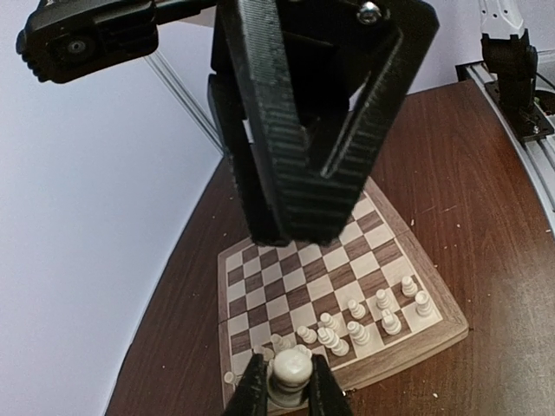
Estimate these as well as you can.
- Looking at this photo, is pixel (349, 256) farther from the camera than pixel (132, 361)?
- no
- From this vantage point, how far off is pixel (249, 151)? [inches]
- approximately 4.4 inches
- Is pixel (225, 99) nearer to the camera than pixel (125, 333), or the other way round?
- pixel (225, 99)
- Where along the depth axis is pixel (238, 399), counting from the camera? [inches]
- approximately 2.6 inches
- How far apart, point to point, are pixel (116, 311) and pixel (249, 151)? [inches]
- approximately 22.9 inches
